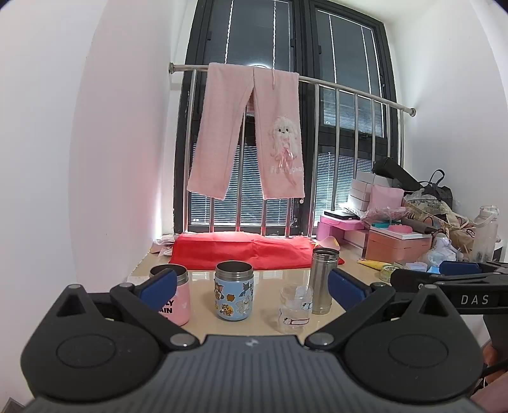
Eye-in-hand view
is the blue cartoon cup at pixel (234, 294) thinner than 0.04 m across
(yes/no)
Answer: no
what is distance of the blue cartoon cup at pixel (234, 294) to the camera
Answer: about 44.6 cm
